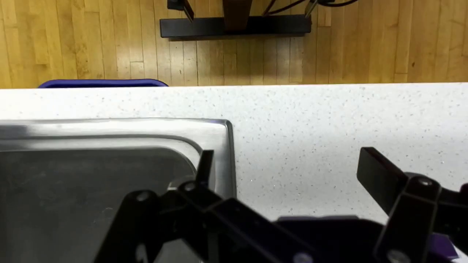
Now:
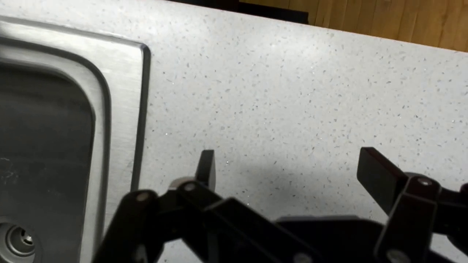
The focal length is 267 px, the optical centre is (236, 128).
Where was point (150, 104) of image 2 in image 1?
[237, 161]
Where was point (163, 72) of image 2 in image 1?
[243, 137]
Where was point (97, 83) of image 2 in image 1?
[196, 152]
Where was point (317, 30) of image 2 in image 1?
[352, 86]
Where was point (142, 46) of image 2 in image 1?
[225, 121]
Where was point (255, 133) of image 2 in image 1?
[316, 168]
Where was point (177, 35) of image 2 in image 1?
[249, 109]
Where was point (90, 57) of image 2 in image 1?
[188, 135]
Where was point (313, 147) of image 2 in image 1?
hidden
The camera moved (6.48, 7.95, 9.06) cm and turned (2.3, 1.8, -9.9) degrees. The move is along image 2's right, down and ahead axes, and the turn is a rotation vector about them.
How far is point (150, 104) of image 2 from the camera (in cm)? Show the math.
In image 1: (237, 161)
Lens distortion: small
Without the rotation = (237, 161) rotated by (-2.3, -1.8, 9.9) degrees = (222, 171)
Parallax in x = 222 - 150 = 72 px
Pixels from centre = 222 - 236 = -14 px
Depth = (focal length * move right - pixels from centre * move ahead) / parallax = (267 * 6.48 - (-14) * 9.06) / 72 = (1730.16 - (-126.84)) / 72 = 1857 / 72 = 25.8 cm
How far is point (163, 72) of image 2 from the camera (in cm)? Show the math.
In image 1: (243, 137)
Lens distortion: small
Without the rotation = (243, 137) rotated by (-2.3, -1.8, 9.9) degrees = (232, 148)
Parallax in y = 148 - 72 = 76 px
Pixels from centre = 148 - 128 = 20 px
Depth = (focal length * move down - pixels from centre * move ahead) / parallax = (267 * 7.95 - 20 * 9.06) / 76 = (2122.65 - 181.2) / 76 = 1941.45 / 76 = 25.5 cm
